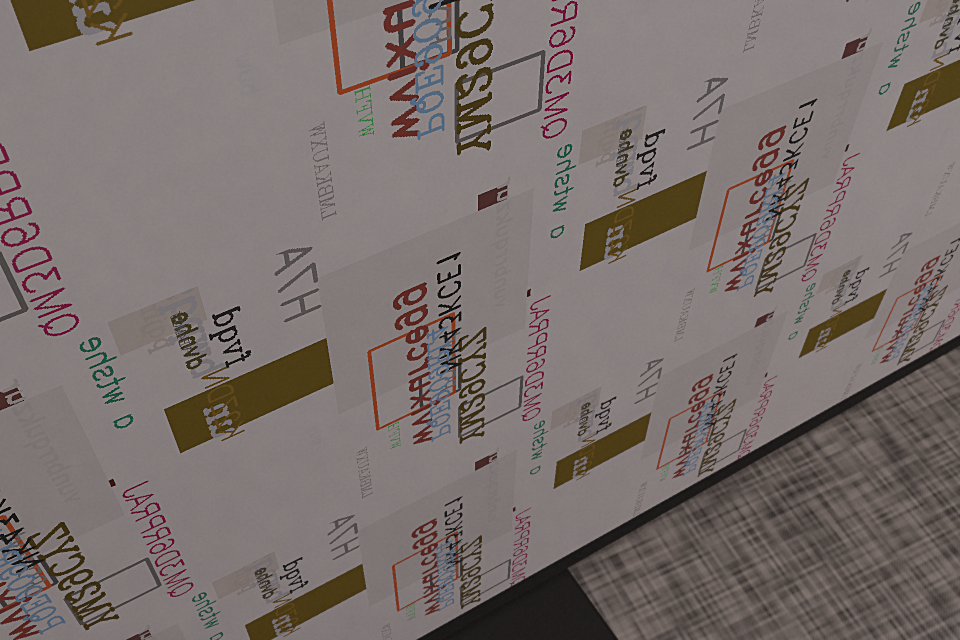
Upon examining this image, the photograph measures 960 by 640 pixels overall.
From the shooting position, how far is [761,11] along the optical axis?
0.20 meters

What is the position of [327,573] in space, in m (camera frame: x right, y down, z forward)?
(-0.036, 0.060, 0.257)

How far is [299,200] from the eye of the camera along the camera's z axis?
16.8 cm

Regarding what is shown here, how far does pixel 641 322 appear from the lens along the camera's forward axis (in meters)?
0.26

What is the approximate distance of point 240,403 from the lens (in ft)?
0.64

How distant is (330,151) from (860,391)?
26.6cm

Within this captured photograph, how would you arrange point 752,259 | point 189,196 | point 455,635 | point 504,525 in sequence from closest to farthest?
point 189,196 → point 752,259 → point 504,525 → point 455,635

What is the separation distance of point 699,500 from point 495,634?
117 millimetres

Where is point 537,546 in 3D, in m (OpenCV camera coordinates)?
(0.017, 0.066, 0.314)

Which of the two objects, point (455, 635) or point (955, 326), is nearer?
point (955, 326)

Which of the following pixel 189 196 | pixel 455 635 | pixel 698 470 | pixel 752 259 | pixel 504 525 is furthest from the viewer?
pixel 455 635

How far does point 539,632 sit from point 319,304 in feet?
0.95

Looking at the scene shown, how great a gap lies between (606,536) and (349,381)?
157 millimetres

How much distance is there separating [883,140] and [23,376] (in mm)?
197

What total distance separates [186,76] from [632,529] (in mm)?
245

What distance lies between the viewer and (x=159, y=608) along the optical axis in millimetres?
228

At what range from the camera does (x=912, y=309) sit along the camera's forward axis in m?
0.34

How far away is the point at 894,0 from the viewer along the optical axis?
0.22 meters

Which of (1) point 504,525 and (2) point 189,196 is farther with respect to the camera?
(1) point 504,525

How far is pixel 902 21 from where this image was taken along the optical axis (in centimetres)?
22.6

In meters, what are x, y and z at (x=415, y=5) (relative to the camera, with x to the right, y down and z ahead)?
(-0.009, -0.045, 0.154)

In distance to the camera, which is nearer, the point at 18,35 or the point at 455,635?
the point at 18,35

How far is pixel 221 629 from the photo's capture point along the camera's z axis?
24.8cm
